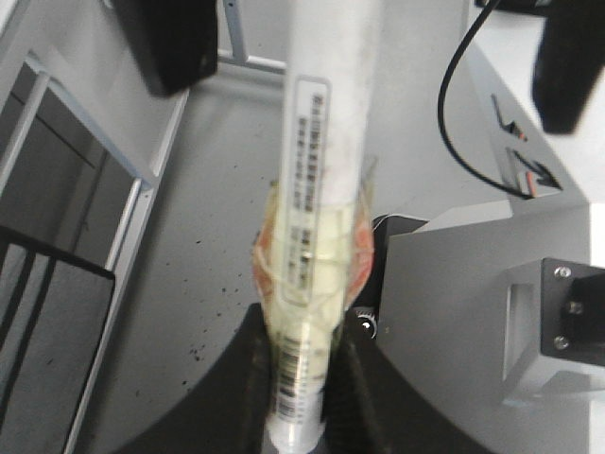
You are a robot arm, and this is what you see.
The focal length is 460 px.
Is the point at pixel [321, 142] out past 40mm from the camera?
yep
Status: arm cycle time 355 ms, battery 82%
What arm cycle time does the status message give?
The arm cycle time is 355 ms.
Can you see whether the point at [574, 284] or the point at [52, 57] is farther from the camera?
point at [52, 57]
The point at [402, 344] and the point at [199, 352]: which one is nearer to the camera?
point at [402, 344]
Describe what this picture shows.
A white tube-like object with dark printed markings is held upright in the middle by dark gripper parts, above a grey speckled surface with grey equipment and a black cable around it.
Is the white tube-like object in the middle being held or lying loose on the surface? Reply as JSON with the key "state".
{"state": "held"}
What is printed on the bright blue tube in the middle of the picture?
The tube is white, not blue; it has dark markings.
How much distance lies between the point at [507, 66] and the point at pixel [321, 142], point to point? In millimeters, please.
416
